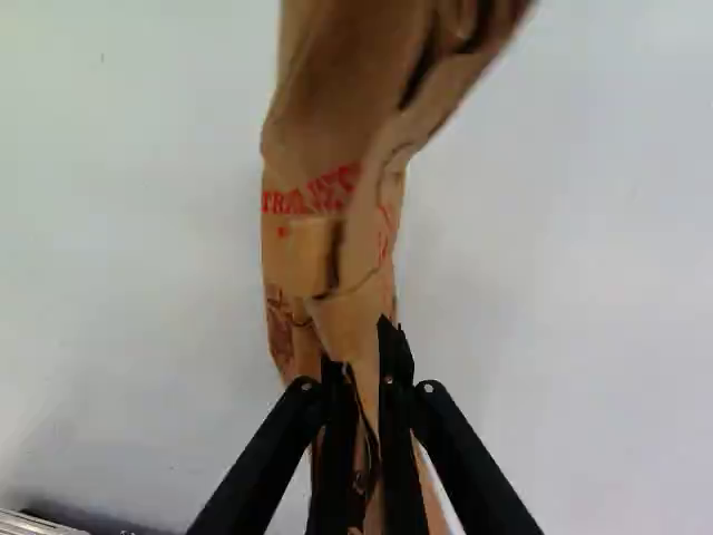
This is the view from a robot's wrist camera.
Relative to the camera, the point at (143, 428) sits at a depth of 387 mm.
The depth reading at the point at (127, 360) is 367 mm.
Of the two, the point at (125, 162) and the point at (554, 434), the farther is the point at (554, 434).
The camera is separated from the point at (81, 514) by 383 mm.
